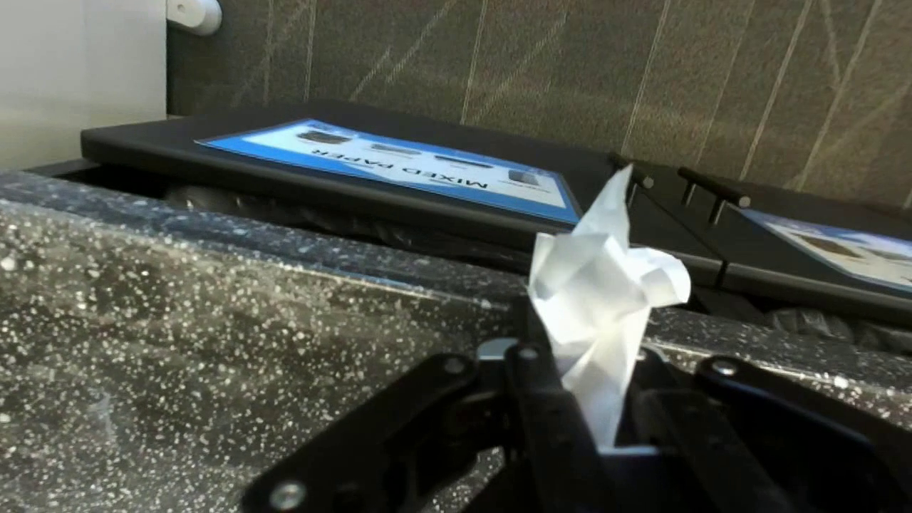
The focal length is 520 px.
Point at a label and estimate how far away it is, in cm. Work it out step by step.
Location: (315, 144)
Edge pixels: (252, 131), (570, 198)
Size in pixels = √((570 - 252)² + (198 - 131)²) = 325 px
True size ≈ 28.4 cm
Depth = focal length × true size / size in pixels = 520 × 28.4 / 325 = 45.4 cm
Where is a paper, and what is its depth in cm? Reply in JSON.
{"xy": [600, 282], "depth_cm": 13.8}
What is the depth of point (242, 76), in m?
1.00
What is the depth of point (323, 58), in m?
0.98
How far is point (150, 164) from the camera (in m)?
0.36
